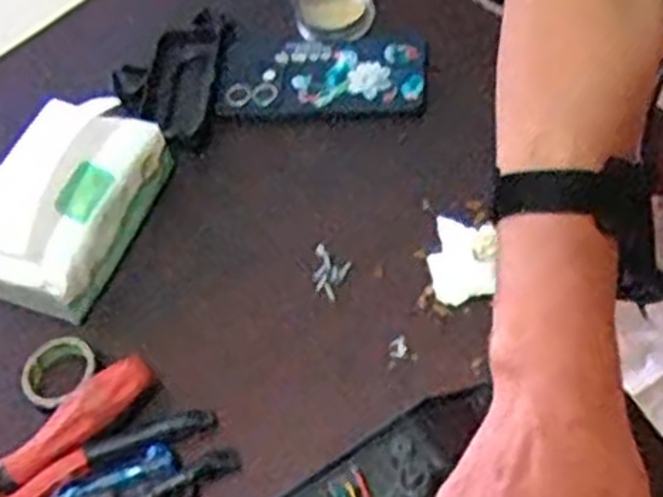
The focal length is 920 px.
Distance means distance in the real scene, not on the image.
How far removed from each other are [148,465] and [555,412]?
0.28 meters

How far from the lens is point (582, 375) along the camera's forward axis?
1.305 feet

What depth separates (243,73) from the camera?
0.74 meters

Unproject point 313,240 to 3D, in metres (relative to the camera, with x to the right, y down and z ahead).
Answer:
(-0.013, -0.006, 0.650)

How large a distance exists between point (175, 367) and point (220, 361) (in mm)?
28

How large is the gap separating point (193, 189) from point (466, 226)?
201 mm

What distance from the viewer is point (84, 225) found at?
24.86 inches

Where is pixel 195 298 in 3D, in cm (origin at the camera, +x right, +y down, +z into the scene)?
(-9.0, 3.3, 62.8)

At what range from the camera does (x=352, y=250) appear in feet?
2.11

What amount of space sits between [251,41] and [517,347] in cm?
42.7

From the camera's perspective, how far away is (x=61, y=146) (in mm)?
643

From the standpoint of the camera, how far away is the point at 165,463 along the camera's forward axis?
57.0cm

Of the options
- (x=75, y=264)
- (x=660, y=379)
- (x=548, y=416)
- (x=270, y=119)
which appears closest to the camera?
(x=548, y=416)

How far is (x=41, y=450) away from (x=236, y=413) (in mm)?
116

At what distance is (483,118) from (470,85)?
0.104ft

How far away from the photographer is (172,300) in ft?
2.06

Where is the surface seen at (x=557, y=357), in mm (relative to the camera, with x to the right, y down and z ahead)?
(99, 48, 402)

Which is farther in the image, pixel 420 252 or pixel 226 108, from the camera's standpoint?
pixel 226 108

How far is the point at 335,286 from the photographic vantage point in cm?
63.1

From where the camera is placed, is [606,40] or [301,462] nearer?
[606,40]

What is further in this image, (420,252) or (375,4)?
(375,4)

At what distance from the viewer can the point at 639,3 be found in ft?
1.39

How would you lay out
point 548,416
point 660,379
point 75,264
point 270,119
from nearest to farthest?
point 548,416, point 660,379, point 75,264, point 270,119
